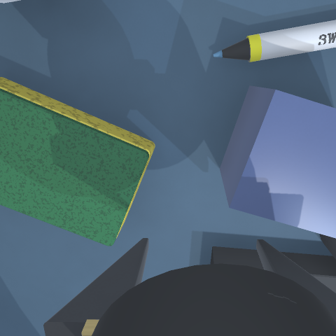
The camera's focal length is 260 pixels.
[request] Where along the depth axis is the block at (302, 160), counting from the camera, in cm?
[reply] 11.7 cm
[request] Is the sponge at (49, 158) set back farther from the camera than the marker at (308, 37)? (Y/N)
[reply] Y
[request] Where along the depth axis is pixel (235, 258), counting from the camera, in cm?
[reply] 19.1 cm
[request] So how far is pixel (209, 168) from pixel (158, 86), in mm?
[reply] 66 mm
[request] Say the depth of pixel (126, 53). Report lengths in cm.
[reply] 16.6 cm
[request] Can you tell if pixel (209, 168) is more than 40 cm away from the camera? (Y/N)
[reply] N
